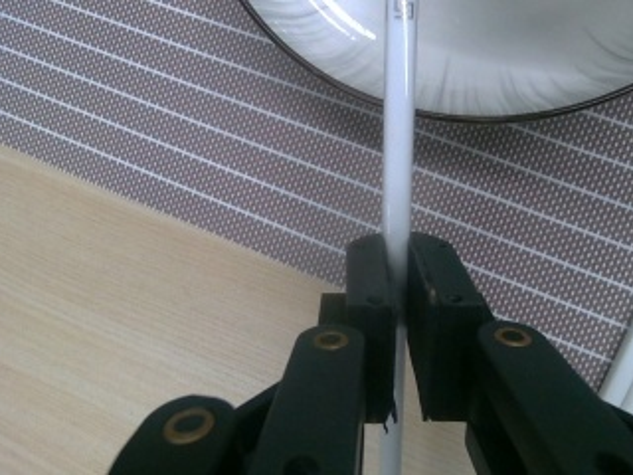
i need the depth for the thin white straight stick located at (396, 149)
Approximately 8.9 centimeters

Which is farther away in this picture, the spot at (226, 382) or the plate located at (531, 60)?
The spot at (226, 382)

Camera distance of the spot at (250, 242)?
Approximately 16.9 centimeters

What depth would a depth sensor at the camera report for the spot at (66, 145)?
Approximately 18.7 centimeters

Which one's further back, the spot at (444, 26) or the spot at (232, 341)?
The spot at (232, 341)

From this vantage point, how far off is the spot at (602, 244)?
Approximately 13.9 centimeters

Tell me the distance between the camera and the spot at (572, 222).
Approximately 14.1 centimeters

